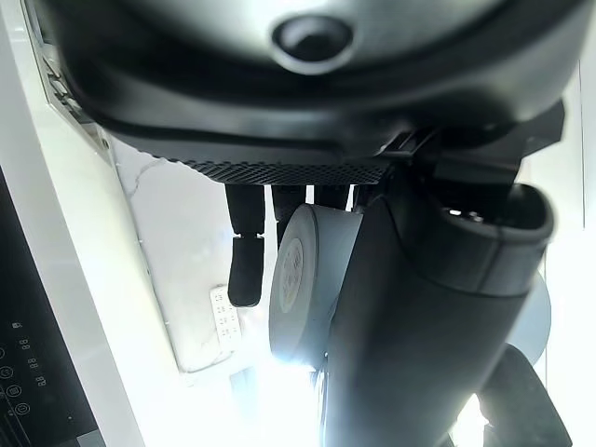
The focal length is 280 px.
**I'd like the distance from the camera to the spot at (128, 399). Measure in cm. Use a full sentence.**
The camera sees the spot at (128, 399) at a depth of 36cm.

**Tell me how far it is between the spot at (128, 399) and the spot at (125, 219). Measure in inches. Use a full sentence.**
From the spot at (128, 399) to the spot at (125, 219) it is 18in.

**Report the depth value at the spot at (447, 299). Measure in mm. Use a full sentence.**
In camera coordinates, the spot at (447, 299) has a depth of 64mm.

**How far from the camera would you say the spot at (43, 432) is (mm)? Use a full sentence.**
Along the camera's viewing axis, the spot at (43, 432) is 343mm out.

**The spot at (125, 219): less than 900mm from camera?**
yes

